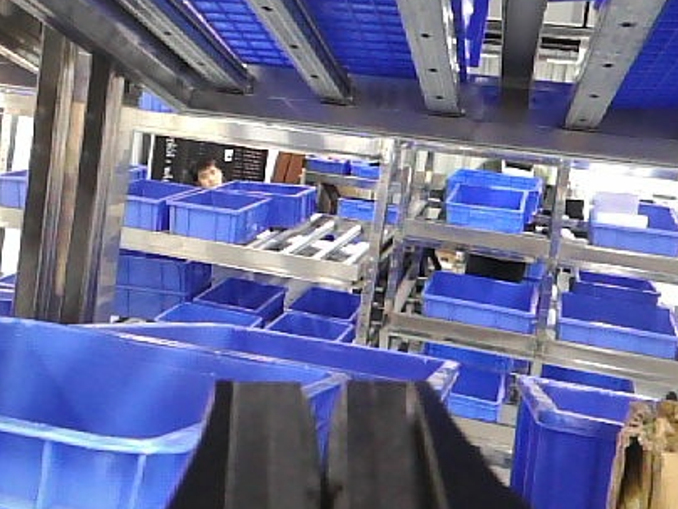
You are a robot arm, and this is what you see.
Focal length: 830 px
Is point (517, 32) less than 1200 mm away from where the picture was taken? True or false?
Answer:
true
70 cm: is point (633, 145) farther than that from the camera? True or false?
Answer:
true
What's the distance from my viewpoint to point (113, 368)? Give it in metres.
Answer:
0.744 m
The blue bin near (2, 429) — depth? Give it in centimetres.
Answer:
31.0 cm
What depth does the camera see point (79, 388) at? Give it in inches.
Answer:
29.4 in
